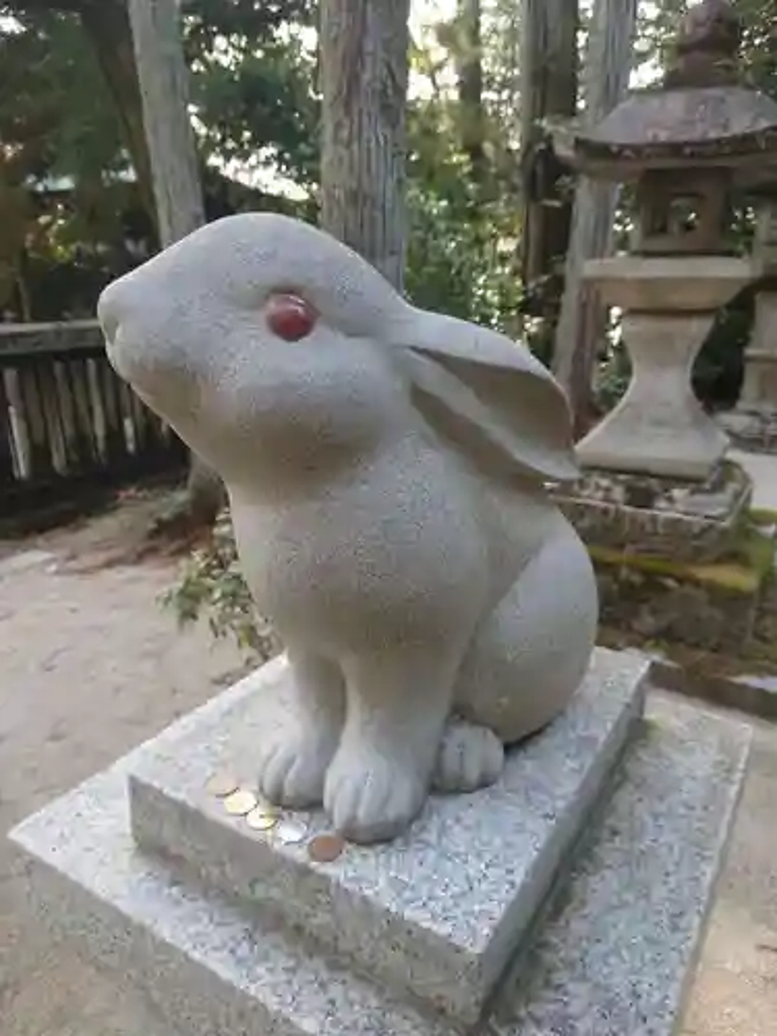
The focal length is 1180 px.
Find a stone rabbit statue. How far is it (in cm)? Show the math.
Pixel: (367, 506)
Edges: (237, 220), (492, 780)
Size in the image = √((492 − 237)² + (780 − 220)²) = 615 px
True size ≈ 39.0 cm
Distance from the camera = focal length × true size ÷ size in the image = 1180 × 39.0 ÷ 615 = 74.8 cm
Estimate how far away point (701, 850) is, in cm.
85.6
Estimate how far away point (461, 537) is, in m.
0.758
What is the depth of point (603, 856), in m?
0.854
